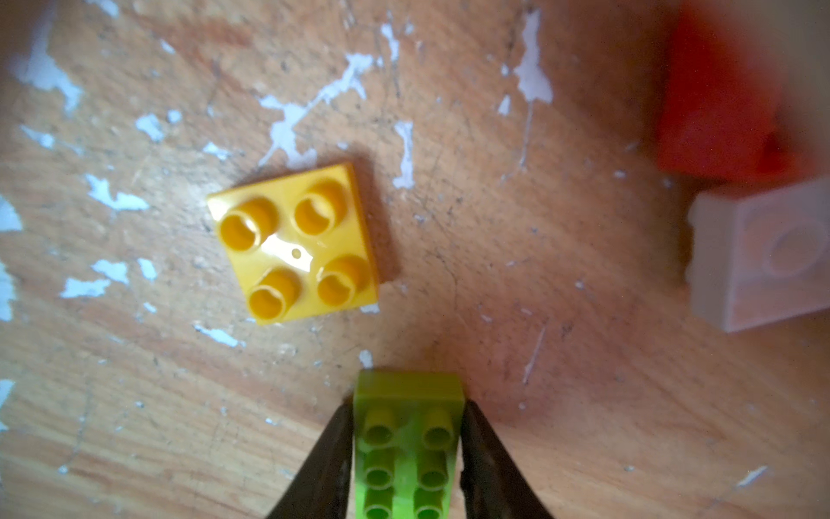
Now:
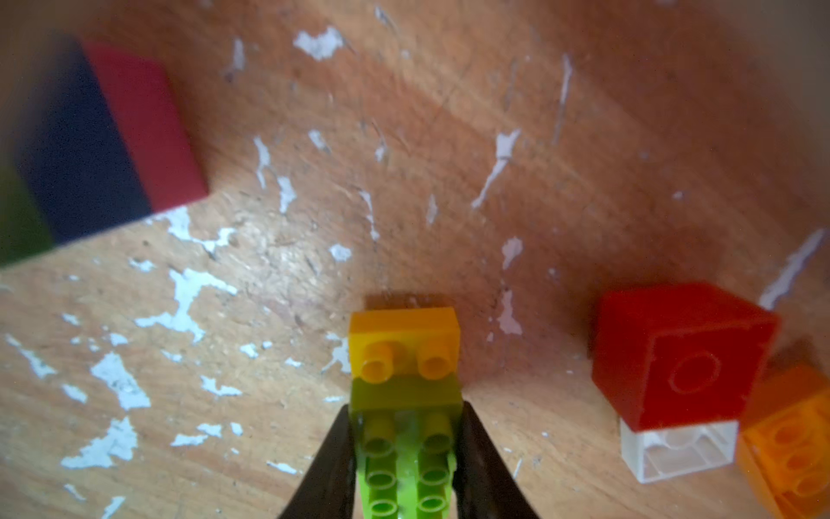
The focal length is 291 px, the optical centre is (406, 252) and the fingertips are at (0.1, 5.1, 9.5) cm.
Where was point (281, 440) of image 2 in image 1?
[212, 290]
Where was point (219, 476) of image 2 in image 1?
[134, 349]
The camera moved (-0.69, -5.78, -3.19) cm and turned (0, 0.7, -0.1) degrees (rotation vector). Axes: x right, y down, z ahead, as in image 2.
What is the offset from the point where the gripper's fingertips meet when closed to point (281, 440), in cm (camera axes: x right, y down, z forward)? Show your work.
In image 1: (212, 290)
Lens distortion: small
Without the rotation = (212, 290) rotated by (0, -0.7, 0.1) degrees = (207, 290)
Parallax in y = 290 - 440 = -150 px
Pixels from centre = 290 - 252 = 38 px
Depth = (focal length · move down - pixels from centre · move ahead) / parallax = (291 · (-5.78) - 38 · (-3.19)) / (-150) = (-1681.98 - (-121.22)) / (-150) = -1560.76 / (-150) = 10.4 cm
Right of the camera ≈ -4.5 cm
Down from the camera ≈ 6.3 cm
From the fingertips = (right, down, depth) - fingertips = (-4.5, 6.3, 10.4) - (0.1, 5.1, 9.5) = (-4.6, 1.2, 0.9) cm
If I closed now, would that point be between the fingertips? maybe
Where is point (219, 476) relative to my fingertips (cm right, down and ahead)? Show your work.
In image 1: (134, 349)
Lens distortion: small
Without the rotation = (134, 349) rotated by (0, -0.7, 0.1) degrees = (127, 350)
Parallax in y = 350 - 476 = -126 px
Pixels from centre = 350 - 252 = 98 px
Depth = (focal length · move down - pixels from centre · move ahead) / parallax = (291 · (-5.78) - 98 · (-3.19)) / (-126) = (-1681.98 - (-312.62)) / (-126) = -1369.36 / (-126) = 10.9 cm
Right of the camera ≈ -7.0 cm
Down from the camera ≈ 7.8 cm
From the fingertips = (right, down, depth) - fingertips = (-7.0, 7.8, 10.9) - (0.1, 5.1, 9.5) = (-7.1, 2.7, 1.4) cm
If I closed now, would that point be between the fingertips? no
